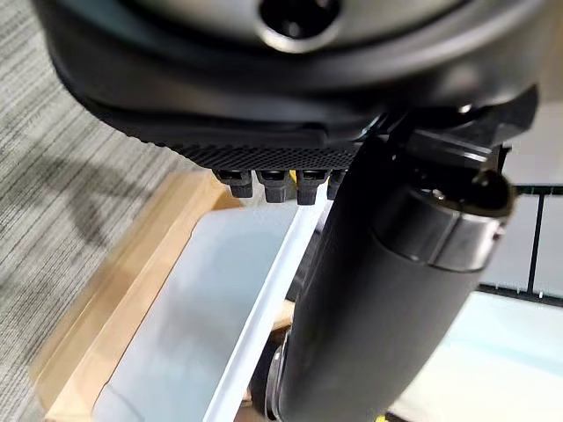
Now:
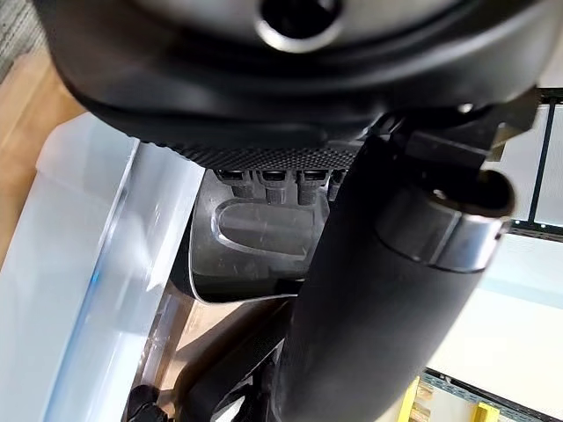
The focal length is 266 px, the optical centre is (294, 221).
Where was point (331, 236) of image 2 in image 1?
on the gripper
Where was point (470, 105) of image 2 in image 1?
on the gripper
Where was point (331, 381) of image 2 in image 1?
moved
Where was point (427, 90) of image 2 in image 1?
on the gripper
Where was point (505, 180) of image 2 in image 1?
on the gripper
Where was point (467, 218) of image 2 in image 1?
on the gripper
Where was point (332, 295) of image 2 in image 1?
on the gripper
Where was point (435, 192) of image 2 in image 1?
on the gripper
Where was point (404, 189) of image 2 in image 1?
on the gripper
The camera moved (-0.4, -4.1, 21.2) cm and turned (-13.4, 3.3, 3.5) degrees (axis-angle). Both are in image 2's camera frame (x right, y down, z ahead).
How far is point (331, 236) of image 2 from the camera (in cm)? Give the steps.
In image 1: it moves with the camera, so can't triangulate
Depth by eye ≈ 8.0 cm
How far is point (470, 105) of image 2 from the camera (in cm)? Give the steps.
In image 1: it moves with the camera, so can't triangulate
Depth by eye ≈ 5.6 cm
